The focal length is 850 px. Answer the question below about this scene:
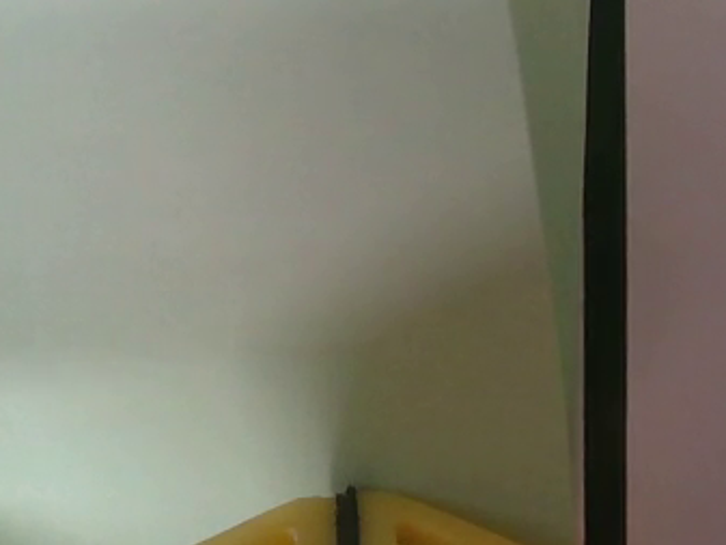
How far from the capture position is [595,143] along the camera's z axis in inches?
3.04

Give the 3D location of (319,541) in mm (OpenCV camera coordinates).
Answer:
(-4, 25, 79)

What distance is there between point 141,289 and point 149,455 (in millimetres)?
22

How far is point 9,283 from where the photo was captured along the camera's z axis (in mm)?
112

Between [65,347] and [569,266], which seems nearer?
[569,266]

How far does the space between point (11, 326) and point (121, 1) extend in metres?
0.047

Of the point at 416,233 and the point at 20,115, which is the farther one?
the point at 20,115

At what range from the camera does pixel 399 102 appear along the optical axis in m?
0.082

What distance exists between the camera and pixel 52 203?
10.5cm

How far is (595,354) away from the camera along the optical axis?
3.15 inches

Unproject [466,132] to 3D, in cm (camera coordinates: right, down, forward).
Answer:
(1.0, -1.3, 8.0)

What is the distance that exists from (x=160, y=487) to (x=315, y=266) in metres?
0.039

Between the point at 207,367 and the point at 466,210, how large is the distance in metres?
0.037

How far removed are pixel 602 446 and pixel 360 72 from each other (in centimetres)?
4.3

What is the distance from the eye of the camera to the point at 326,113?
8.5cm

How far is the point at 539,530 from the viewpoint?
3.36 inches

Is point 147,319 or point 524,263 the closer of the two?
point 524,263

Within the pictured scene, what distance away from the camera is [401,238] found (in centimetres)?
8.4

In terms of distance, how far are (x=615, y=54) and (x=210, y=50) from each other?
42mm

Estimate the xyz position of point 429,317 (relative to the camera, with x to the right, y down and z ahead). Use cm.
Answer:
(0.7, 0.4, 8.5)

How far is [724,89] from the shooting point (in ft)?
0.239
